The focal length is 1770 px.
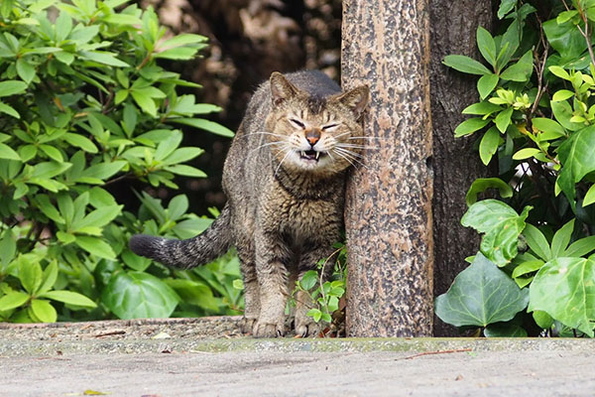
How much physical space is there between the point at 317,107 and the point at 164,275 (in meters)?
3.64

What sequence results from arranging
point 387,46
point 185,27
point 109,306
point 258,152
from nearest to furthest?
point 387,46, point 258,152, point 109,306, point 185,27

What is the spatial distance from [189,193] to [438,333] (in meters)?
9.98

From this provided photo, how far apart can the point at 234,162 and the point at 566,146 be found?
2.91m

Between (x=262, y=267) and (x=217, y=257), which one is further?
(x=217, y=257)

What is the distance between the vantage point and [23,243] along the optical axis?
37.0ft

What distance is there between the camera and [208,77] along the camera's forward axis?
16937mm

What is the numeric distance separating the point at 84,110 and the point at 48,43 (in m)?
1.33

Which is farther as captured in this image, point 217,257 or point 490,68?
point 217,257

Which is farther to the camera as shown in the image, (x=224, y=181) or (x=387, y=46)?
(x=224, y=181)

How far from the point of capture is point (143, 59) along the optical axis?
1148cm

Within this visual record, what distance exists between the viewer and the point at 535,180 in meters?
8.23

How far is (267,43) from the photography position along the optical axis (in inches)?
643

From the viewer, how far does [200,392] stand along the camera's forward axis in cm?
552

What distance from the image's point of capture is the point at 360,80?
7680mm

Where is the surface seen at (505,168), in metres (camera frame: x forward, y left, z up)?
(8.52, -1.00, 0.15)

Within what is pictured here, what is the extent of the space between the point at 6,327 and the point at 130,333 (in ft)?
3.27

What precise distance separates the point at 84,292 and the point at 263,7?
496cm

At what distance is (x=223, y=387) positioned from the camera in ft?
18.5

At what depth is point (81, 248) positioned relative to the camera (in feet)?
36.7

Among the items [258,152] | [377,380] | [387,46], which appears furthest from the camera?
[258,152]

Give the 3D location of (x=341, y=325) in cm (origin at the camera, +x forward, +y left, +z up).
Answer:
(821, -21, -59)

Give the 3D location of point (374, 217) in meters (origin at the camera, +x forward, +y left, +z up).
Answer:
(7.54, -0.33, -0.08)
